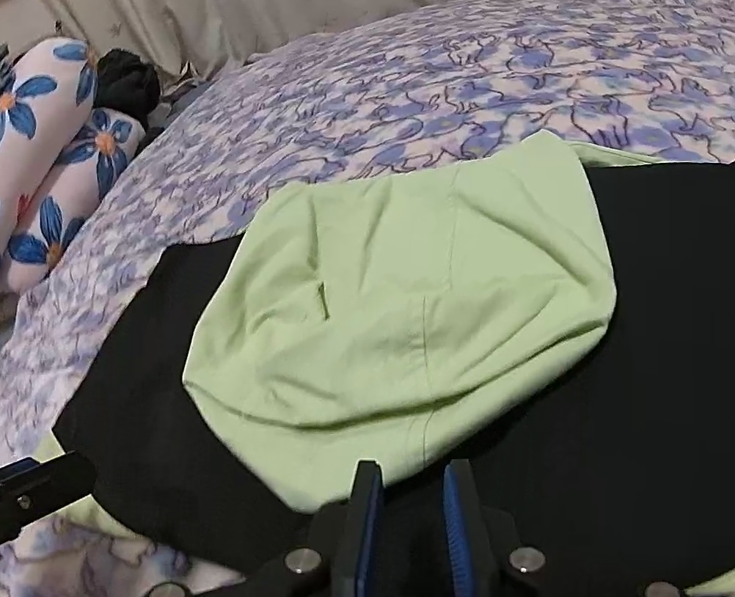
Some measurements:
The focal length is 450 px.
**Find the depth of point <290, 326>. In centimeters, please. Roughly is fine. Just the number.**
28

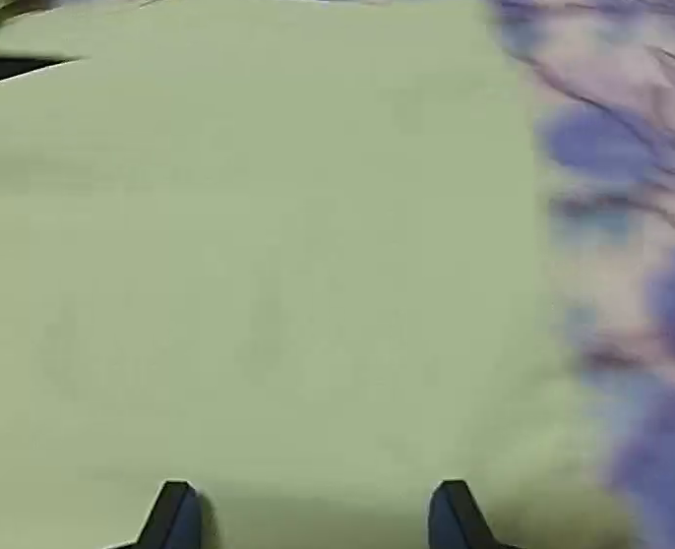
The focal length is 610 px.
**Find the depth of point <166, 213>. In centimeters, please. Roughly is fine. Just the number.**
16

